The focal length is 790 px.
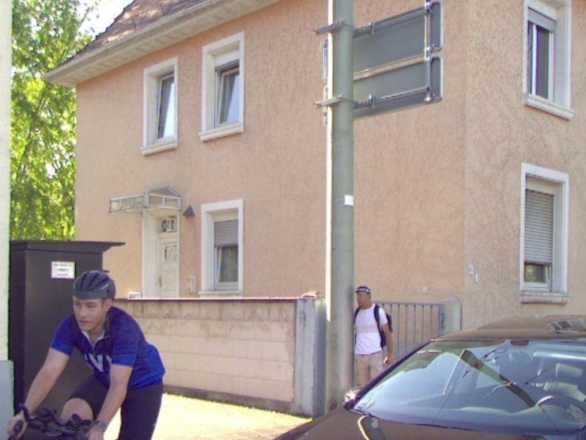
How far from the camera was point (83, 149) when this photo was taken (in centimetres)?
2053

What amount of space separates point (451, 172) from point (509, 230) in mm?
1539

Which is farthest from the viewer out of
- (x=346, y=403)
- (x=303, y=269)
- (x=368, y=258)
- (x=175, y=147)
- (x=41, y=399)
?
(x=175, y=147)

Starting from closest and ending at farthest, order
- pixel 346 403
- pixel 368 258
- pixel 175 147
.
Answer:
pixel 346 403
pixel 368 258
pixel 175 147

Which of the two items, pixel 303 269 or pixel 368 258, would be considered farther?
pixel 303 269

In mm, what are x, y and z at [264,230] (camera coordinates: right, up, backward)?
(-586, -204, -15600)

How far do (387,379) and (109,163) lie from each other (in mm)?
15904

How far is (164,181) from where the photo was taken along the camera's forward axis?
58.9 ft

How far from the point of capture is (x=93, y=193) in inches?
791

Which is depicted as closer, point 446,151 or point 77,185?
point 446,151

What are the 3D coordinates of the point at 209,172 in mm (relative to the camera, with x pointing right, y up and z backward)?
(-1790, 965, -16870)

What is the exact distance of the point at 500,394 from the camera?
5385mm

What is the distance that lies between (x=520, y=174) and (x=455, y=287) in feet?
7.93

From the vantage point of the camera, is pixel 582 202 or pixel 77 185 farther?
pixel 77 185

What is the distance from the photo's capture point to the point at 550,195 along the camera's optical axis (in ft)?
48.9

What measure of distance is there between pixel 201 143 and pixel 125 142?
9.66 feet

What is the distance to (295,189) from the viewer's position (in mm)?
15105

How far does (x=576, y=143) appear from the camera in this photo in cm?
1527

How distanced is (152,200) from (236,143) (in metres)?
2.28

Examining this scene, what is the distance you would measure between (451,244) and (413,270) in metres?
0.80

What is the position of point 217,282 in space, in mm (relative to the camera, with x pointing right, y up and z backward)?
(-1624, -1290, -16835)

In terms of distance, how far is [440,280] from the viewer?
12.8 m

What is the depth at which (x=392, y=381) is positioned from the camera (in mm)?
4793
